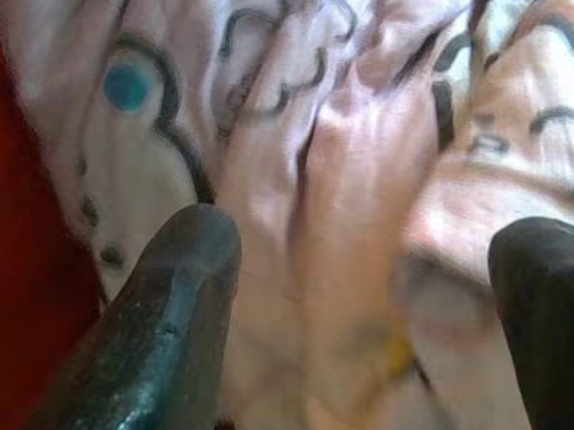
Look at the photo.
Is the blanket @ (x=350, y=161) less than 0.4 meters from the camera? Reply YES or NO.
YES
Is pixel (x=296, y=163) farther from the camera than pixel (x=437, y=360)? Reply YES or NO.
YES
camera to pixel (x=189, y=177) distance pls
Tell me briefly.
It's 0.261 meters away.
